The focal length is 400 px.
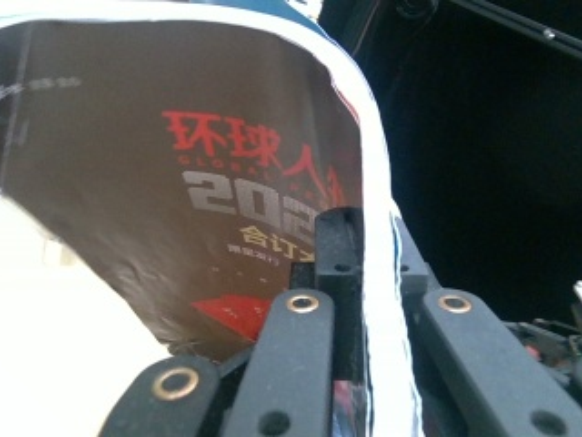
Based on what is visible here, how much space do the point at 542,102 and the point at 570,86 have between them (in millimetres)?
76

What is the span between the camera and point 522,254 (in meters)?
1.164

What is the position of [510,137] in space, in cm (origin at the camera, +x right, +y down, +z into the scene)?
(67.1, -24.8, 116.3)

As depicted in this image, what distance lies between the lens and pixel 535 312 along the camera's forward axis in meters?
1.164

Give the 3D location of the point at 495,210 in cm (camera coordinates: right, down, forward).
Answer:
(65.1, -2.6, 121.4)

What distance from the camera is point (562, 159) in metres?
1.057

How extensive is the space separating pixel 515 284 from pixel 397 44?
99.3 cm

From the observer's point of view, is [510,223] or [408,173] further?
[408,173]

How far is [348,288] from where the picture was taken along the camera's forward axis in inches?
3.12

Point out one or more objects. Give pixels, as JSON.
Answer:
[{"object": "curved cover", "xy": [202, 182]}]

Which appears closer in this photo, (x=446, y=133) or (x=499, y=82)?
(x=499, y=82)

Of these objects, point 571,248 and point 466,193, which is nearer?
point 571,248

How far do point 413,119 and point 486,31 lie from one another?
1.249 ft

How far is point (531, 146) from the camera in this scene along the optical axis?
3.661 ft

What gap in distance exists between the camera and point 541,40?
1.070 meters

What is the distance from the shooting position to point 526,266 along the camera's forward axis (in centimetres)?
116.0

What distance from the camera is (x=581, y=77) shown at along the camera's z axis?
39.71 inches

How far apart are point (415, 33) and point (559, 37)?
547 millimetres
